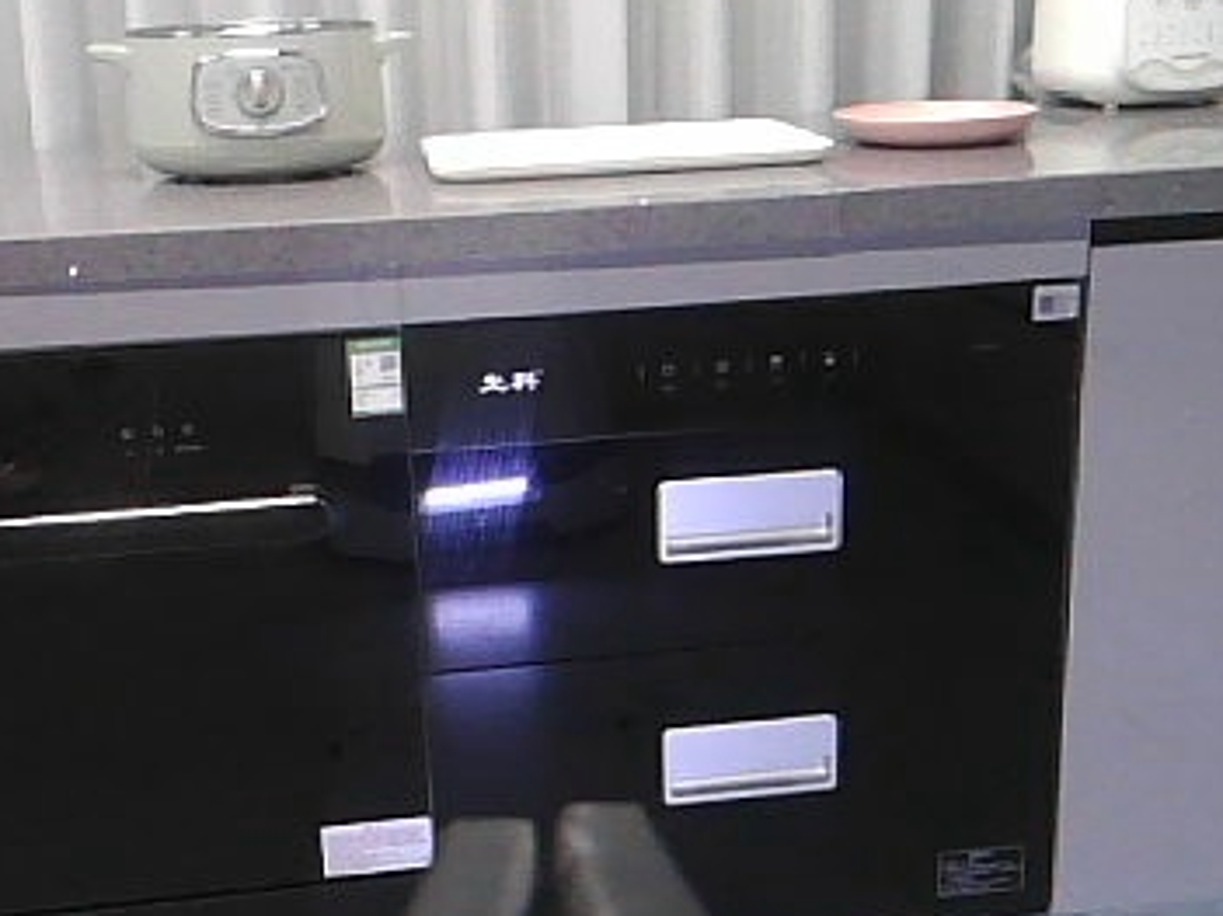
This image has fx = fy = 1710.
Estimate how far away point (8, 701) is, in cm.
142.9
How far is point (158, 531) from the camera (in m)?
1.399
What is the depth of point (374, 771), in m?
1.505
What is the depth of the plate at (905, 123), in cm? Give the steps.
Physical span: about 17.4 cm
Endpoints: (837, 123), (1026, 123)
Span in the image = 1026 - 837 = 189 px
Distance from the camera = focal length * physical span / span in the image = 1710 * 17.4 / 189 = 157.4 cm
